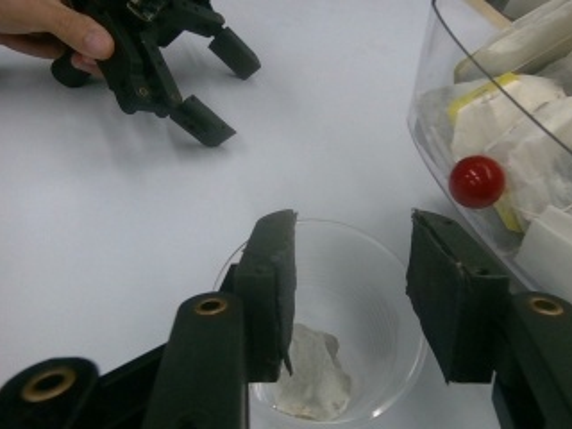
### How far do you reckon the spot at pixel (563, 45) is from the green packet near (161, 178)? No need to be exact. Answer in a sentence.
This photo doesn't show any green packet.

### The red knob is how far from the camera? No need to be exact. Answer in a sentence.
Relative to the camera, the red knob sits at a depth of 12 cm.

